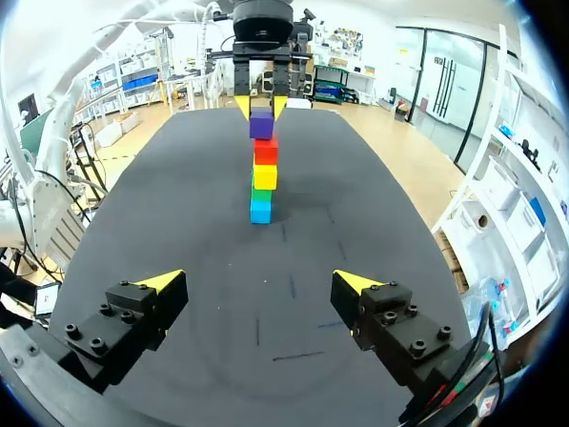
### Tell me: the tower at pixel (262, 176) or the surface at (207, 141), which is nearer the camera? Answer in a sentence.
The nearer to the camera, of the tower at pixel (262, 176) and the surface at (207, 141), is the tower at pixel (262, 176).

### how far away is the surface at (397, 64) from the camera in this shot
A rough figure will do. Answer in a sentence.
By my estimate, the surface at (397, 64) is 331 cm from the camera.

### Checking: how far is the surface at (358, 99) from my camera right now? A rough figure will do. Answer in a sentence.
From where the picture was taken, the surface at (358, 99) is about 396 cm away.

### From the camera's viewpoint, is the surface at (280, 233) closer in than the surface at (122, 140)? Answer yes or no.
Yes.

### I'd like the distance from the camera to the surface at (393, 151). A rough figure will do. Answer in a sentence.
Measured from the camera, the surface at (393, 151) is 238 cm away.

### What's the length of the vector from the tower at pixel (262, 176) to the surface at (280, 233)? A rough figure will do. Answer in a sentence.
As the crow flies, the tower at pixel (262, 176) to the surface at (280, 233) is 9 cm.

